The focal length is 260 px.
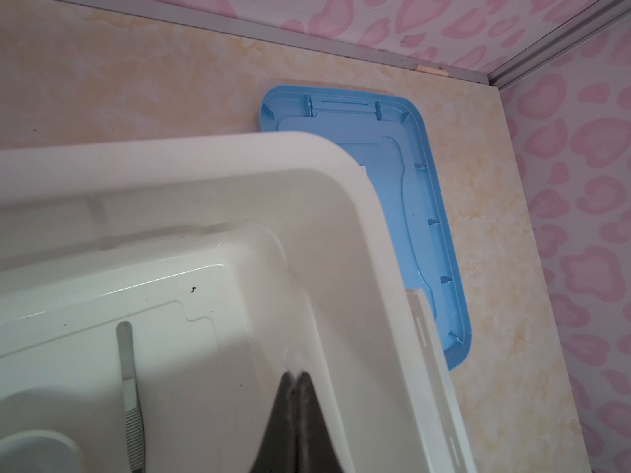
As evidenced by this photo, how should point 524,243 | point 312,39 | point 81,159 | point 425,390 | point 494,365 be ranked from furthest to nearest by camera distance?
point 524,243 > point 494,365 > point 312,39 > point 425,390 > point 81,159

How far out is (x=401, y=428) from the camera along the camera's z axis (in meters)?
0.111

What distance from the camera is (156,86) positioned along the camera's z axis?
0.233m

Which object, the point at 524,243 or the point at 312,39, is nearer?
the point at 312,39

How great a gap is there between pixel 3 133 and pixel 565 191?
765 mm

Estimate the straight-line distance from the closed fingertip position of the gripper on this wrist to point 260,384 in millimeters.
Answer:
171

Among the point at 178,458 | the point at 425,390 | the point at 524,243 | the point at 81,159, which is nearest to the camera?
the point at 81,159

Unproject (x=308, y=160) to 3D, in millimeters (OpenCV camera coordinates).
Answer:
(-3, -26, 97)

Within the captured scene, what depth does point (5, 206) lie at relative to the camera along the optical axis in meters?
0.057

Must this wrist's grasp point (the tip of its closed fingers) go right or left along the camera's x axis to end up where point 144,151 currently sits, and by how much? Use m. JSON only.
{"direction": "left", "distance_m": 0.040}

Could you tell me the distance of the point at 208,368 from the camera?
219 millimetres

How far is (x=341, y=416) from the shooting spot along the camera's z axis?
0.147 meters

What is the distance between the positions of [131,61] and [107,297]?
19.5 cm

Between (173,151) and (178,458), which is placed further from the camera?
(178,458)

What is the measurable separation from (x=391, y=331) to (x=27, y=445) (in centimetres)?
22.5

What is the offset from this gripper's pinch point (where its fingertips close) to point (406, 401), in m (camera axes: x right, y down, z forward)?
(0.043, 0.009, 0.012)

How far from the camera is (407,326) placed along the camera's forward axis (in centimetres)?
10.8

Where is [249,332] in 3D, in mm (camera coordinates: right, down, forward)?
(-62, 83, 242)

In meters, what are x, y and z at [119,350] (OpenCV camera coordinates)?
(-0.149, 0.081, 0.190)

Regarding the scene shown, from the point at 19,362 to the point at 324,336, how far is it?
20.7 cm

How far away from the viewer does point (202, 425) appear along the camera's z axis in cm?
21.0

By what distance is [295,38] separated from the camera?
33.6 centimetres

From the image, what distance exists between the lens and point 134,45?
22.9 centimetres

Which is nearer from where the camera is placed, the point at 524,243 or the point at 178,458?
the point at 178,458

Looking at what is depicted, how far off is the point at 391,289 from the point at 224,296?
173mm

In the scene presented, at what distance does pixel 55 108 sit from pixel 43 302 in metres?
0.140

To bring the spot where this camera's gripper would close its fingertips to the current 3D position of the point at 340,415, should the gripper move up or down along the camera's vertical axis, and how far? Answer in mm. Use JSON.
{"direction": "down", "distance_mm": 41}
